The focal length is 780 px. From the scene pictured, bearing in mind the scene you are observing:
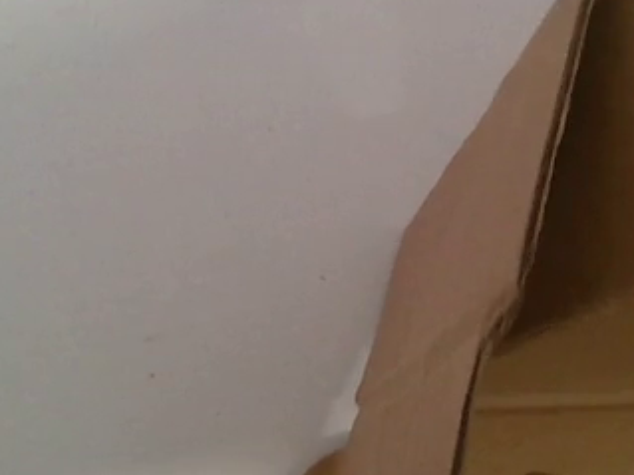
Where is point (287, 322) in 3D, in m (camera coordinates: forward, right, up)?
(0.167, -0.006, -0.018)

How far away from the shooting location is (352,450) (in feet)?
0.49

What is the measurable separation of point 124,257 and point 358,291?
4.9cm

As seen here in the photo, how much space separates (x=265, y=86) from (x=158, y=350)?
0.201 feet

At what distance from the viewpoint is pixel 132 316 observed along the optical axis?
0.16 m

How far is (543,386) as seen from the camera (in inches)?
6.57

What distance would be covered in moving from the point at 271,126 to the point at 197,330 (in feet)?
0.15

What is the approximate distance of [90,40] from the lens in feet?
0.57

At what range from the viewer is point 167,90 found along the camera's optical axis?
17.3cm

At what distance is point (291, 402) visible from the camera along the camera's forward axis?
164mm

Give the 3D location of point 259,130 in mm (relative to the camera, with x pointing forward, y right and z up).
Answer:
(174, -12, 23)

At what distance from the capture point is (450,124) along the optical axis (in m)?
0.18

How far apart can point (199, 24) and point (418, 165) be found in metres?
0.06

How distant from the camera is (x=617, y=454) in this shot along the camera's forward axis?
16.6cm

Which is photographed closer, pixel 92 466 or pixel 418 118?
pixel 92 466

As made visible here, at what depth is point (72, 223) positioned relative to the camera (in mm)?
166

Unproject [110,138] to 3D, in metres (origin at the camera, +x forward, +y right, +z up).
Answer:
(0.170, -0.043, 0.021)

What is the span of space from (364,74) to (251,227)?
0.04 meters
